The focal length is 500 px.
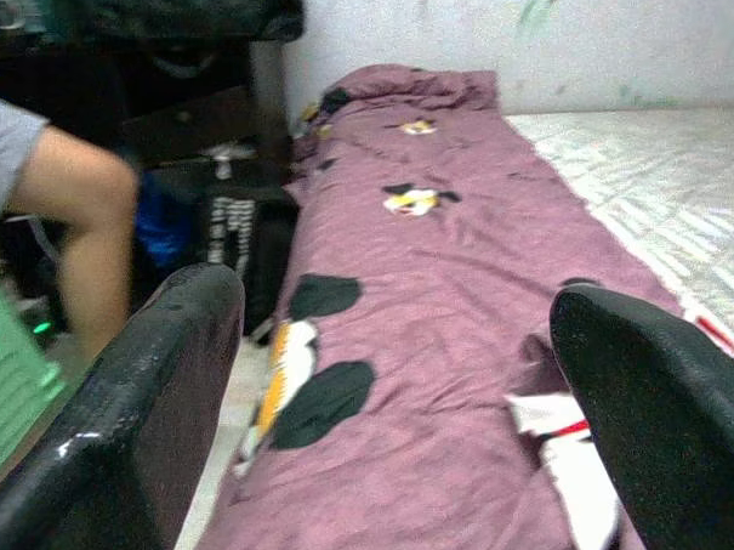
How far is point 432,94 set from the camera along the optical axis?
52.42 inches

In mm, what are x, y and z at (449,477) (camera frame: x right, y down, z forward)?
(53, 129, 316)

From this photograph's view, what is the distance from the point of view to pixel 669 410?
6.7 cm

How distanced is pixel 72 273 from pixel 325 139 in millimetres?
684

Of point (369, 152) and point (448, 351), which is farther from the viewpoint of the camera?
point (369, 152)

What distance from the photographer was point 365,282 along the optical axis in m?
0.57

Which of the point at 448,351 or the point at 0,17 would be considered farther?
the point at 0,17

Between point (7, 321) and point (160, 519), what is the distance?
928 mm

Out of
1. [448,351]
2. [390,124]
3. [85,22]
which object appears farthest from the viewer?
[390,124]

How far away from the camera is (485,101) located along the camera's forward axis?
4.306 ft

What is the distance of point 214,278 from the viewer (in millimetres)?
93

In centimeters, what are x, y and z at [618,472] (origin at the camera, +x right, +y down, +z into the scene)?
(4.2, 3.3, 8.2)

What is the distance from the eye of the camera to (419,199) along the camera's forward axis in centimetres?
79.8

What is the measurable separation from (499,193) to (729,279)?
1.092 feet

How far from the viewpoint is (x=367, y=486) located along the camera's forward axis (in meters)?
0.32

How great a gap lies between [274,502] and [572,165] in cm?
90.7

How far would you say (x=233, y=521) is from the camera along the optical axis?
0.33 metres

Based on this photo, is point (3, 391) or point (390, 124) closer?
point (3, 391)

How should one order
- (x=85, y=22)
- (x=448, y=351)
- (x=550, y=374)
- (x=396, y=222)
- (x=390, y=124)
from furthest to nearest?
(x=390, y=124), (x=85, y=22), (x=396, y=222), (x=448, y=351), (x=550, y=374)

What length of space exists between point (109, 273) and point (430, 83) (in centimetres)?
93.2

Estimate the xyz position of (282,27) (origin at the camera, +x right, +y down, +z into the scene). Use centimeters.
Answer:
(-17.5, -51.0, 101.0)

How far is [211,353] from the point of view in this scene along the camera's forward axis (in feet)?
0.27

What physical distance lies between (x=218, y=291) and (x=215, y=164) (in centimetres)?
113.4
